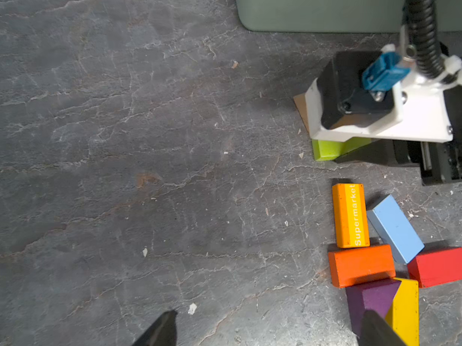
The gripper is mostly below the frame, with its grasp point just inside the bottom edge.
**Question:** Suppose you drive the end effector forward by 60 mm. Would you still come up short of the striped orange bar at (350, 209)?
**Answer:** Yes

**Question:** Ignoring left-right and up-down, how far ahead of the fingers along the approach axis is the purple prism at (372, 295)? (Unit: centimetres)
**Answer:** Approximately 9.3 cm

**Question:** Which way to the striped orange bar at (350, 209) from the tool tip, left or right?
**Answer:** Right

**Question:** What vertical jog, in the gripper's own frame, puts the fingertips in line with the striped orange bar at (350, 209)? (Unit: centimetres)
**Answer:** 3.9 cm down

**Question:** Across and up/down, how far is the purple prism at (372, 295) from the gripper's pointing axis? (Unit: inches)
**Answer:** 3.6 in right, 3.5 in down

